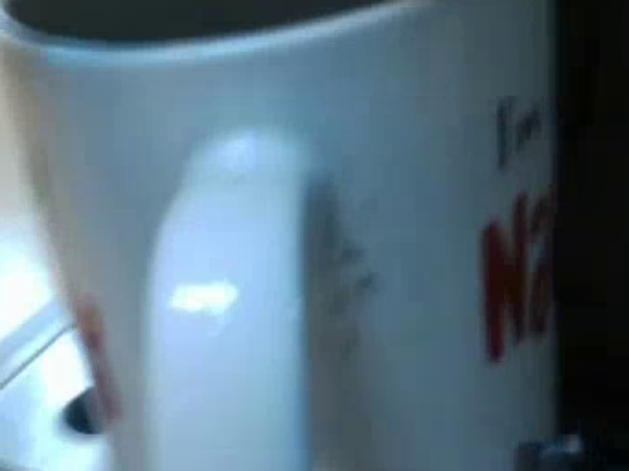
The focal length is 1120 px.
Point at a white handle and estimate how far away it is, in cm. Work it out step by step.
Position in the image: (230, 457)
Opposite edges: (148, 432), (307, 422)
Apparent size = √((307 − 148)² + (432 − 422)²) = 159 px
Physical size ≈ 1.7 cm
Distance = focal length × physical size / apparent size = 1120 × 1.7 / 159 = 12.0 cm
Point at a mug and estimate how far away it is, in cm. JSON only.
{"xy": [284, 92], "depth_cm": 13.2}
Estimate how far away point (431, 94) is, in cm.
13.7
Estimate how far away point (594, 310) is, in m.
0.228
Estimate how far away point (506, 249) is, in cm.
15.5
